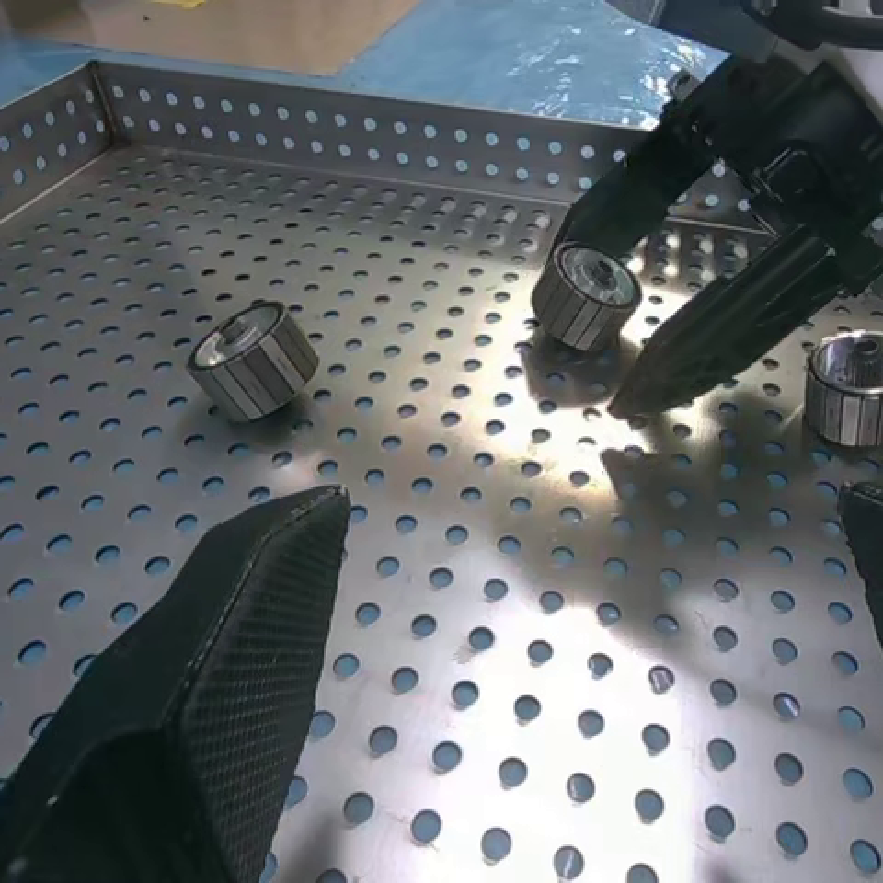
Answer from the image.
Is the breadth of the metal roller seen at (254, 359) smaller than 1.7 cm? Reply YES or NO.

NO

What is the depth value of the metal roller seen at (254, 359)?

~21.4 cm

